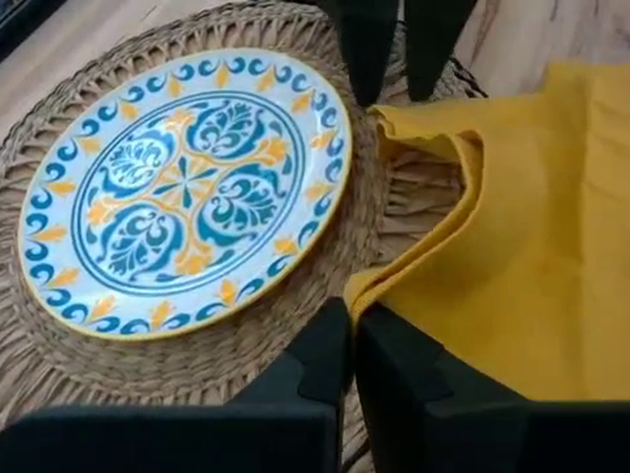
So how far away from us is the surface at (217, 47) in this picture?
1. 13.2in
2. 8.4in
1.
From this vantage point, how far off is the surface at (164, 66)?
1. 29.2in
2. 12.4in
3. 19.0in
2.
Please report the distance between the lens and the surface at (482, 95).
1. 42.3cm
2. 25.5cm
2.
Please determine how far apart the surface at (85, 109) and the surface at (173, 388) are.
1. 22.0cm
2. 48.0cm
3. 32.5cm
1.
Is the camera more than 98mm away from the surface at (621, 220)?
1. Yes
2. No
1.
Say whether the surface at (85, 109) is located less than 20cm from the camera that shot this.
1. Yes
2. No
2.
